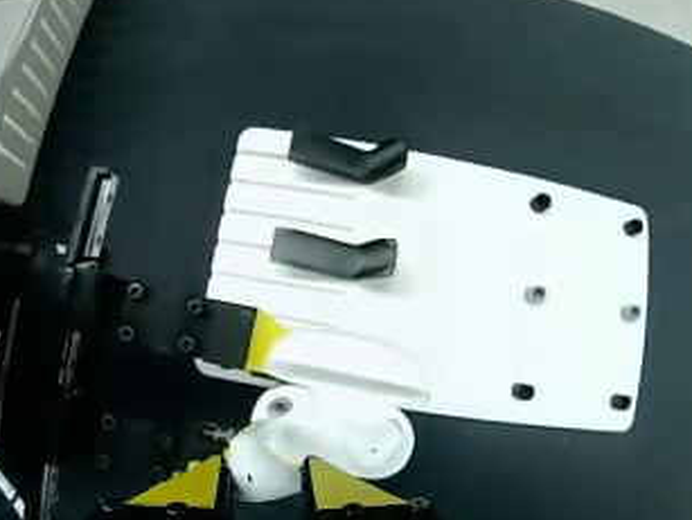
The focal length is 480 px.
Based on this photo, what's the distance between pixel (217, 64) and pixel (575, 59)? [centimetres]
approx. 28.6 cm
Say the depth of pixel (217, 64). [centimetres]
approx. 31.6 cm
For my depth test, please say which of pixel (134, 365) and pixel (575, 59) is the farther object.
pixel (575, 59)
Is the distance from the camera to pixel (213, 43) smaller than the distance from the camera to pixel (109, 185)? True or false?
false
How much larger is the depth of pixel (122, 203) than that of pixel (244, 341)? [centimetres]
approx. 15.0 cm
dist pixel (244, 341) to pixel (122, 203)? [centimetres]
approx. 20.1 cm
